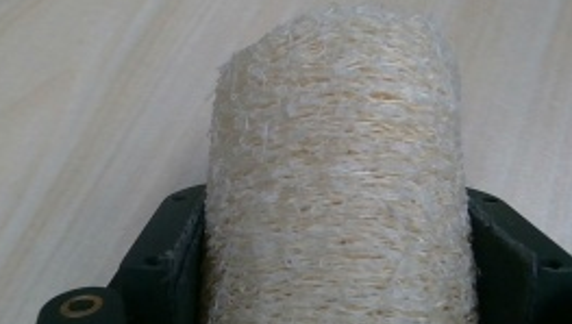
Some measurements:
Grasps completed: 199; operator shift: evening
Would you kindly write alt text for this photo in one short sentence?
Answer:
A beige, fibrous loofah sits between black gripper parts above a pale wood-grain surface.
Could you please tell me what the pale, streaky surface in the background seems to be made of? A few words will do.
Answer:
Light wood or wood-effect laminate
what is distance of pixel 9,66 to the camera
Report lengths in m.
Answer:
around 0.147m
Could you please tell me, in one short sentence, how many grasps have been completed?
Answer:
199 grasps have been completed.
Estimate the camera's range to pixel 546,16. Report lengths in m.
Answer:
around 0.157m
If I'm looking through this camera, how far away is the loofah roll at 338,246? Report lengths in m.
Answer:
around 0.057m
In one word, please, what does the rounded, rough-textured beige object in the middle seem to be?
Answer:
Loofah
